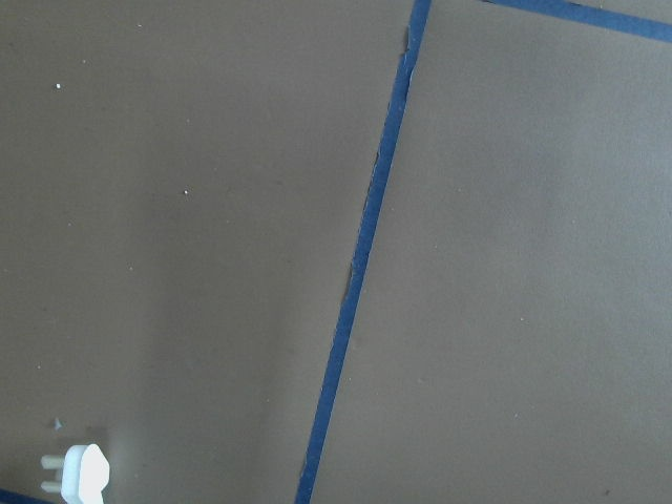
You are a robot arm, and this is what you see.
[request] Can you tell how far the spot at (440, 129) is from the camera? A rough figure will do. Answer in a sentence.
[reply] It's 30 cm away.
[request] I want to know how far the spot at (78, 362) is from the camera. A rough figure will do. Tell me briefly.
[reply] Maybe 33 cm.
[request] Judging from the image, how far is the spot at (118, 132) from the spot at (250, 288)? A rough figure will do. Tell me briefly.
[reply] Just about 13 cm.
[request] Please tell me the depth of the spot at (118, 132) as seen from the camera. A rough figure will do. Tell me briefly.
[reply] 31 cm from the camera.
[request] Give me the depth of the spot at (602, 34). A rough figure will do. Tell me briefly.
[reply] Maybe 29 cm.
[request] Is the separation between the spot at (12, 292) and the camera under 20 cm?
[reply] no
